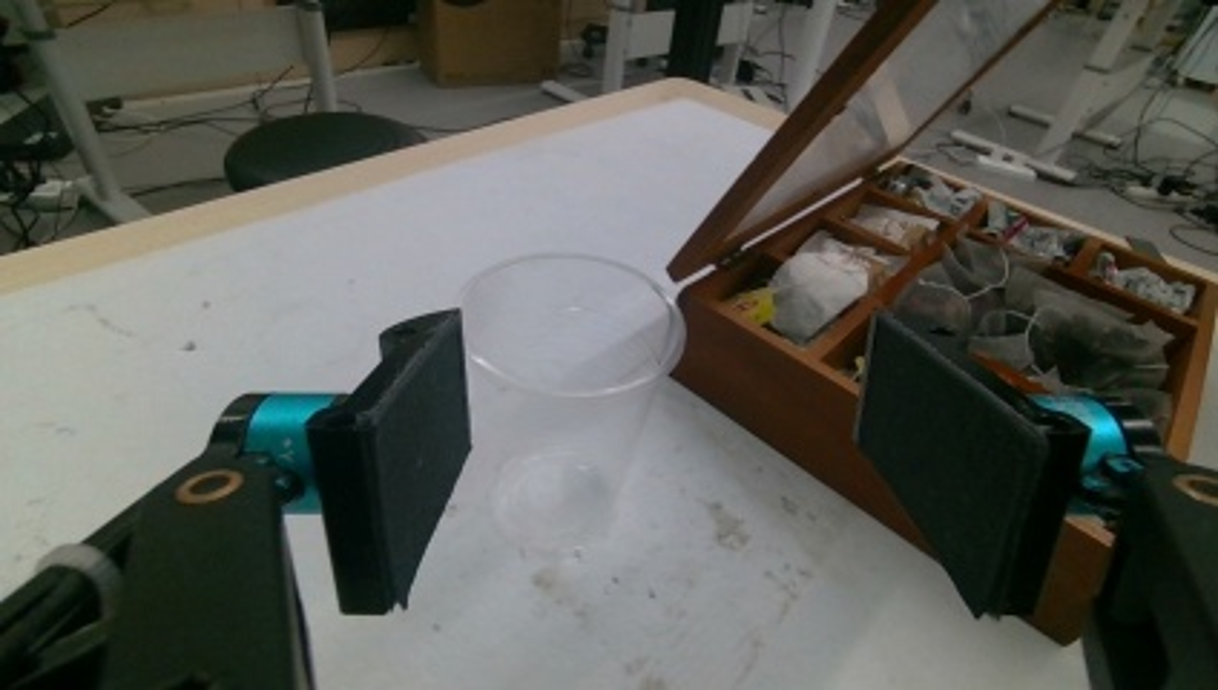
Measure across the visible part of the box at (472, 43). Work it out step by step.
Physical size ~ 54.6 cm
Edges: (420, 43), (558, 43)
Size in pixels = 558 - 420 = 138 px
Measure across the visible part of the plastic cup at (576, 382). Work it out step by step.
Physical size ~ 10.5 cm
Edges: (568, 256), (587, 542)
Size in pixels = sqrt((587 - 568)**2 + (542 - 256)**2) = 287 px
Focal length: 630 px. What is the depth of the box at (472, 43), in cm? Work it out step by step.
Distance = focal length * physical size / size in pixels = 630 * 54.6 / 138 = 249.3 cm
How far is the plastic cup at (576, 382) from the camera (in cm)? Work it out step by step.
Distance = focal length * physical size / size in pixels = 630 * 10.5 / 287 = 23.0 cm
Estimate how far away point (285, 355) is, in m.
0.30
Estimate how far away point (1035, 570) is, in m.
0.07
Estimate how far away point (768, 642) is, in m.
0.22
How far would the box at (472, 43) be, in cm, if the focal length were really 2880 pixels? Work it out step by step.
Distance = focal length * physical size / size in pixels = 2880 * 54.6 / 138 = 1139.5 cm
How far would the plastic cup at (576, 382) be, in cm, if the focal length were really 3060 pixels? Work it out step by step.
Distance = focal length * physical size / size in pixels = 3060 * 10.5 / 287 = 112.0 cm
